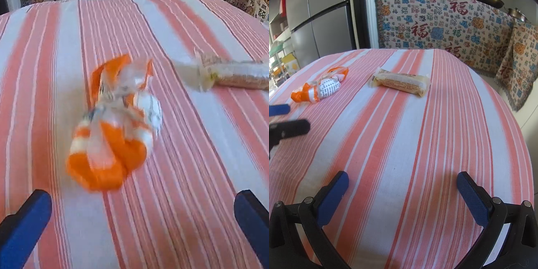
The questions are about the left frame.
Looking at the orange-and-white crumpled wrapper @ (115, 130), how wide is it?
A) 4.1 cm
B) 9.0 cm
A) 4.1 cm
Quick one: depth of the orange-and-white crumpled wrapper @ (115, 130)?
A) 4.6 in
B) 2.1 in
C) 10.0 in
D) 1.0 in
A) 4.6 in
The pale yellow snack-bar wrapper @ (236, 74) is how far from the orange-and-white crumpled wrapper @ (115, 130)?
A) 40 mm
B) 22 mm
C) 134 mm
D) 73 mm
C) 134 mm
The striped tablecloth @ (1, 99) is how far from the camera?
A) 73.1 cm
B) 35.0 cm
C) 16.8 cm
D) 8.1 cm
C) 16.8 cm
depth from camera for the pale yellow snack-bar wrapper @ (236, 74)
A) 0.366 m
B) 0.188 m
B) 0.188 m
